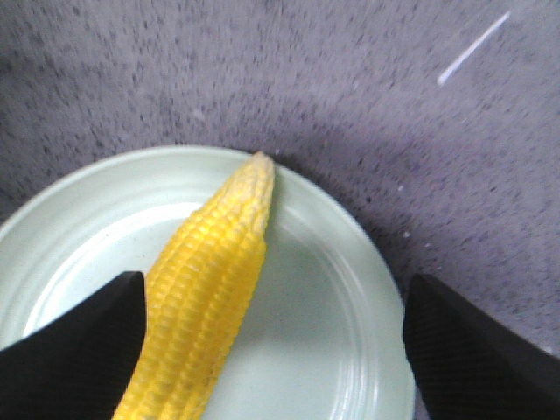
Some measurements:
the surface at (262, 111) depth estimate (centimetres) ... 22.3
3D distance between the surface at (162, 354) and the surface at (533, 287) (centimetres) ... 19.5
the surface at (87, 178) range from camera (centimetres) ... 18.4
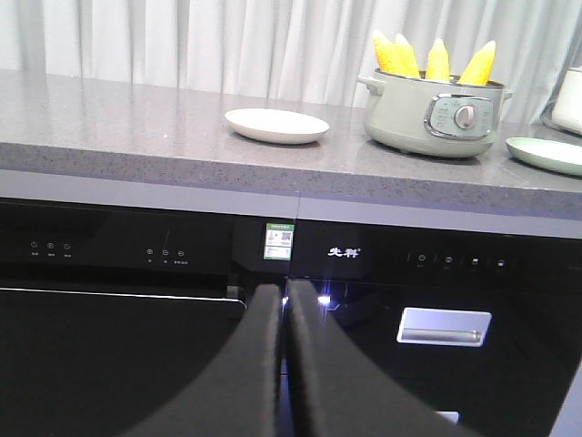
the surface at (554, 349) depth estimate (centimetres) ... 83.5
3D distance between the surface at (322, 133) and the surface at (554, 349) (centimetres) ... 58.0
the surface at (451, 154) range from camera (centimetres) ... 78.2
